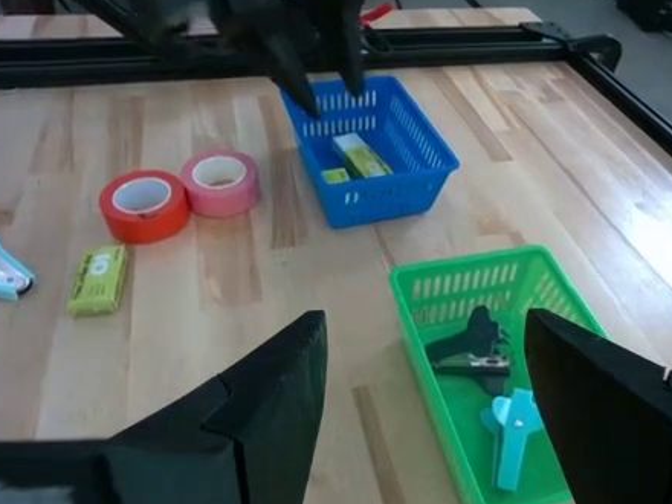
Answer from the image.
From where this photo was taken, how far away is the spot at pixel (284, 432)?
~0.075 meters.
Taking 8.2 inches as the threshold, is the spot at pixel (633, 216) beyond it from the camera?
Yep.
